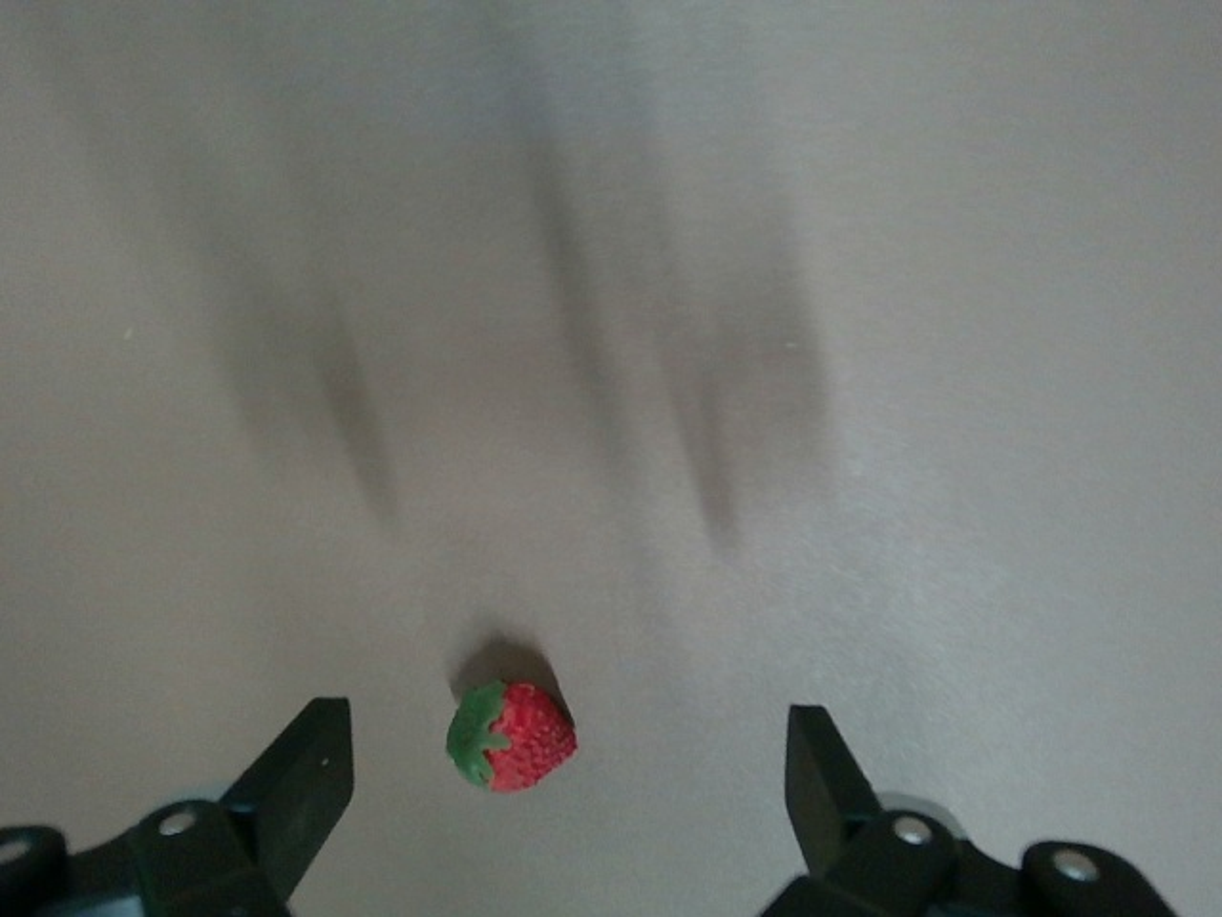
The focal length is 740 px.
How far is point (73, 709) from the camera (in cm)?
24.5
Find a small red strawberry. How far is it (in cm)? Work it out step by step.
Location: (510, 736)
Edges: (461, 769), (552, 699)
Size in the image = √((552 - 461)² + (769 - 699)²) = 115 px
Physical size ≈ 3.1 cm
Distance from the camera = focal length × physical size / size in the image = 740 × 3.1 / 115 = 19.9 cm
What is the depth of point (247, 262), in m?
0.198
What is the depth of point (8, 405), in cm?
21.7
